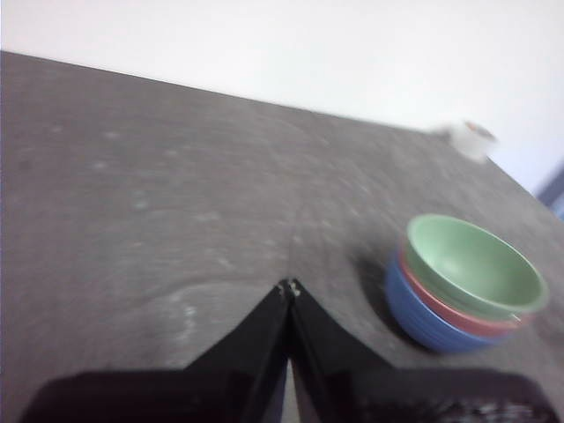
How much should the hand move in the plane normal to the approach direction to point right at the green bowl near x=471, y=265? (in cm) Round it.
Right 23 centimeters / down 17 centimeters.

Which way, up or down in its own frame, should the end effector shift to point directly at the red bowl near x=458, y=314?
Down.

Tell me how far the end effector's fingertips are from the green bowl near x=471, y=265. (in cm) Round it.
44 centimeters.

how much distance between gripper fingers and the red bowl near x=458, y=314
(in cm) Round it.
31 centimeters.

